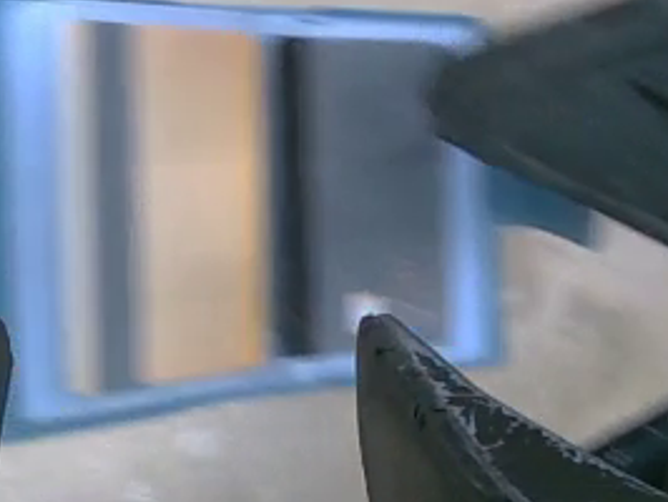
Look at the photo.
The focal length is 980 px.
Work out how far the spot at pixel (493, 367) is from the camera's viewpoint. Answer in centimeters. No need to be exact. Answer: 32 centimeters
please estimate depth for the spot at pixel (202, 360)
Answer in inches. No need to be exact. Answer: 10 inches
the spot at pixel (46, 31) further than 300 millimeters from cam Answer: no
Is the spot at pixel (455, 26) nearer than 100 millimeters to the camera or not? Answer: no
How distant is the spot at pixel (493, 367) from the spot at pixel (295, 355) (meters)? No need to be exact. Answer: 0.08 meters
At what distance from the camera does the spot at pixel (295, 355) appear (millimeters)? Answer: 260 millimeters
